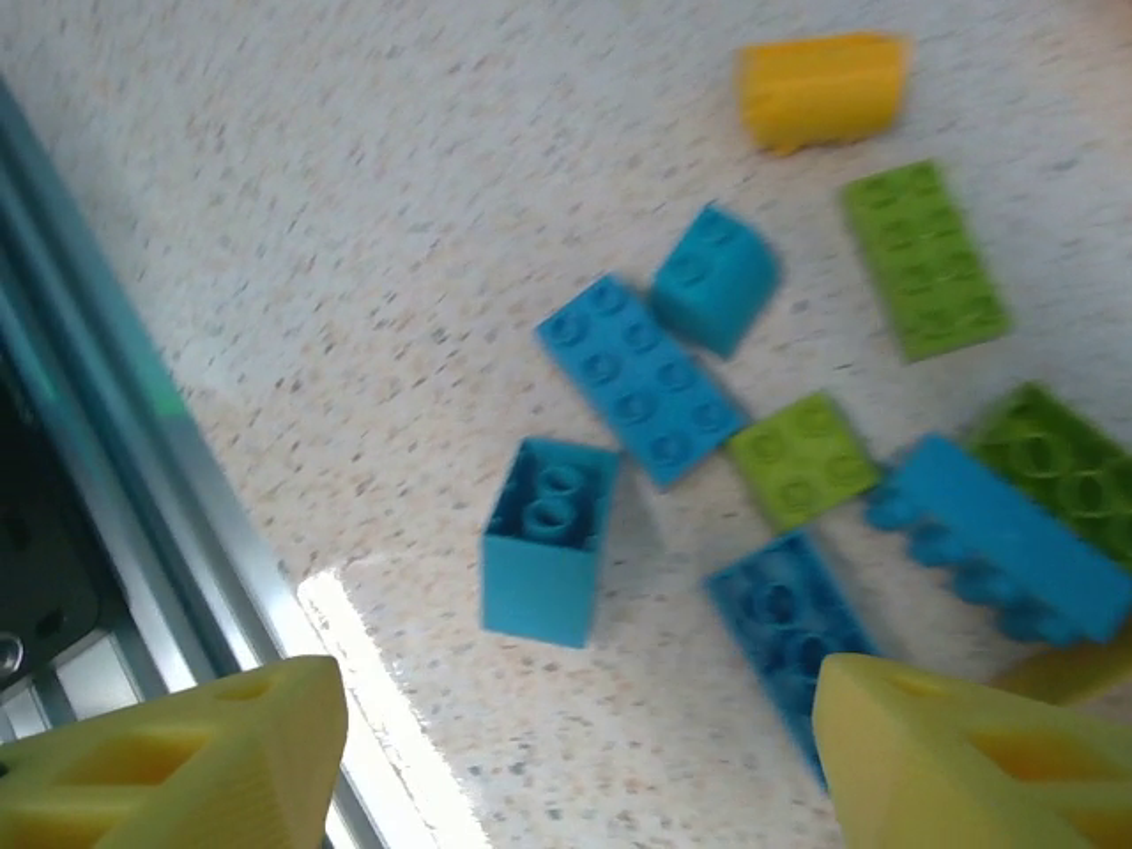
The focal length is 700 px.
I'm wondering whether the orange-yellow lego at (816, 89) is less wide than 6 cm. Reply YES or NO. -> YES.
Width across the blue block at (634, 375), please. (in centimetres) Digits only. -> 3.1
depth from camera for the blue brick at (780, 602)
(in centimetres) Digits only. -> 19.2
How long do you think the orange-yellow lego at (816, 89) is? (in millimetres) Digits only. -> 50
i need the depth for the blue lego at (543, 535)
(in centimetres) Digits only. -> 19.1
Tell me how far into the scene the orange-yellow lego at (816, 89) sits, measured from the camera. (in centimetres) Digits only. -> 21.6
